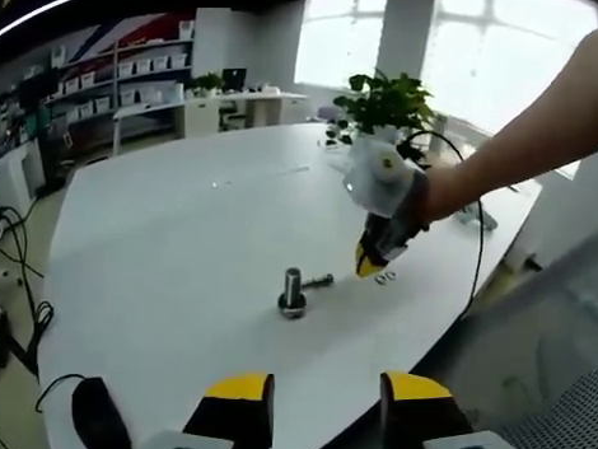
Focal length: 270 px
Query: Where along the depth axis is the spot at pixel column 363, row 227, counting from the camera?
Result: Its depth is about 0.544 m.
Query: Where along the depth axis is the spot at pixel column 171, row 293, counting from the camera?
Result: Its depth is about 0.354 m.
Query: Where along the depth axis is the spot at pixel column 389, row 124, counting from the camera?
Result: Its depth is about 0.979 m.
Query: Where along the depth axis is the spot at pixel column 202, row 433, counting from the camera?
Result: Its depth is about 0.059 m.
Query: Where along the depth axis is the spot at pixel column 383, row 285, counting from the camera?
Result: Its depth is about 0.397 m.
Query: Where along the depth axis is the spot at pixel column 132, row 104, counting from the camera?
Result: Its depth is about 4.421 m.
